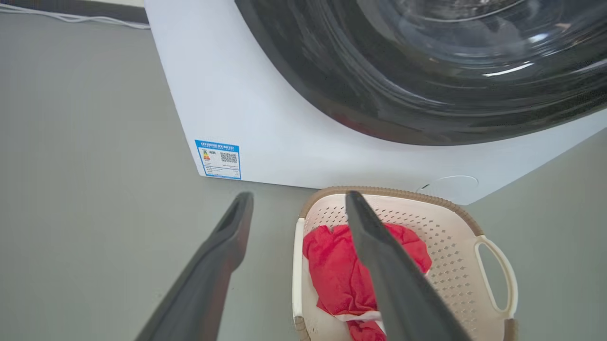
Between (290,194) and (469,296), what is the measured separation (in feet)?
1.11

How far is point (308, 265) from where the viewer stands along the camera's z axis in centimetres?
40.4

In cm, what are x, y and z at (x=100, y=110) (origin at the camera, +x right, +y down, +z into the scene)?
(-44.7, -11.8, 50.2)

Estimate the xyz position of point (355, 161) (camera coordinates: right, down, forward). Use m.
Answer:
(0.084, -0.002, 0.361)

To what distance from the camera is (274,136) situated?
32.9cm

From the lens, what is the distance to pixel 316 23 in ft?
0.62

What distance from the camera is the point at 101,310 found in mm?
320

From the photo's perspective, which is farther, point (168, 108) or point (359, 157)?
point (168, 108)

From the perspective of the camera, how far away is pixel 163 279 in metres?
0.36

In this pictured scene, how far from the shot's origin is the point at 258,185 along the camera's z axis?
47.5cm

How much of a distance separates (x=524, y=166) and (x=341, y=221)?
0.30 metres

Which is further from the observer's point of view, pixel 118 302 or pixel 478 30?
pixel 118 302

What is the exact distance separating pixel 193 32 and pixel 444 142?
0.30 meters

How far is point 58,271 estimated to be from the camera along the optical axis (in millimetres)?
332

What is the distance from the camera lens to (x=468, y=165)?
0.35 metres

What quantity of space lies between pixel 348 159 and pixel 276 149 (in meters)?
0.11
